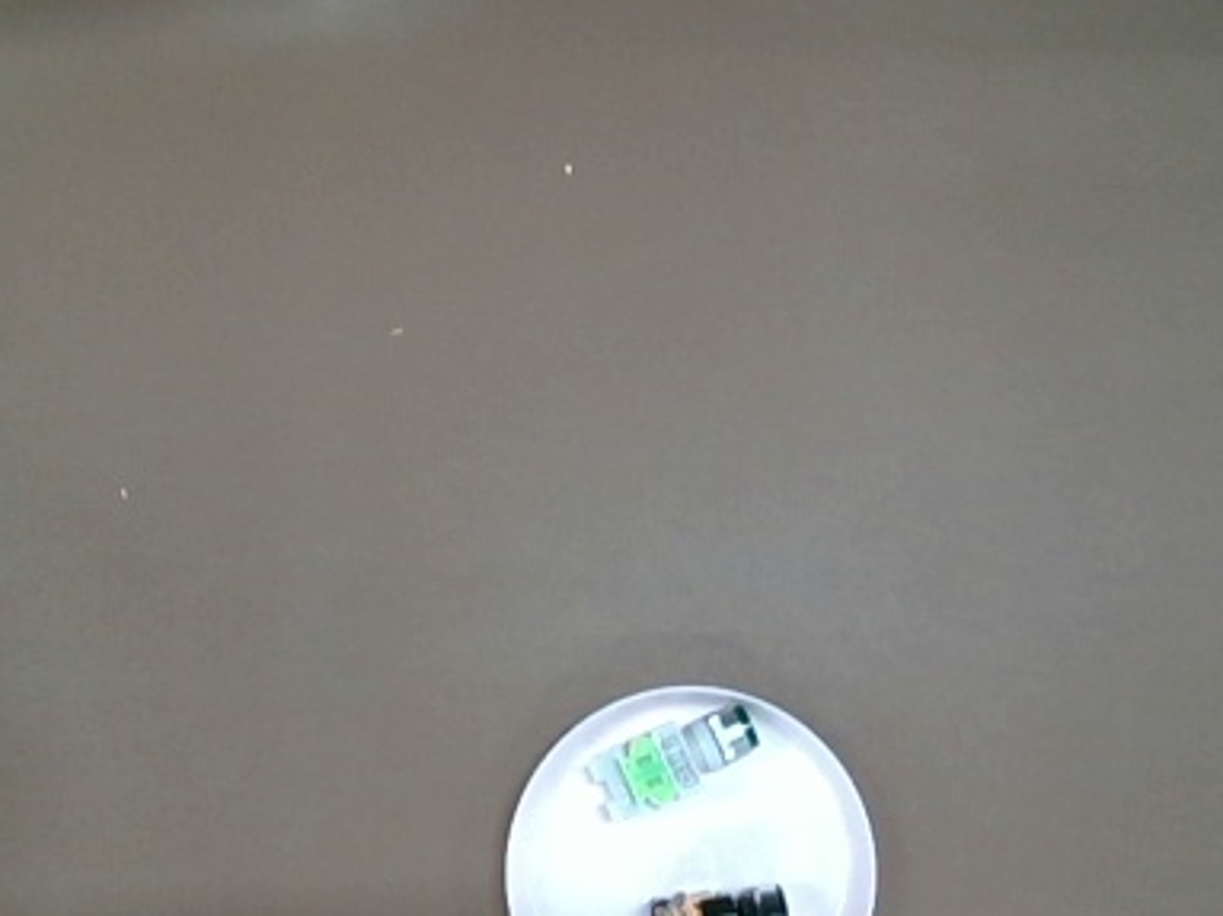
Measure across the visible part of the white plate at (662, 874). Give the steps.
Real size ≈ 18.5 cm
Edges: (506, 874), (876, 874)
Size in the image = 876 - 506 = 370 px
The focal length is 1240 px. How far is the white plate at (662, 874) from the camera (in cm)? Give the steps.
Distance = focal length · real size / size in the image = 1240 · 18.5 / 370 = 62.0 cm
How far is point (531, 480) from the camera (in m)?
0.652
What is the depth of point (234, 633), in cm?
64.4
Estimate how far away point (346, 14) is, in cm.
67.9
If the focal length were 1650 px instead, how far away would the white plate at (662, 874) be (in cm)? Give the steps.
Distance = focal length · real size / size in the image = 1650 · 18.5 / 370 = 82.5 cm
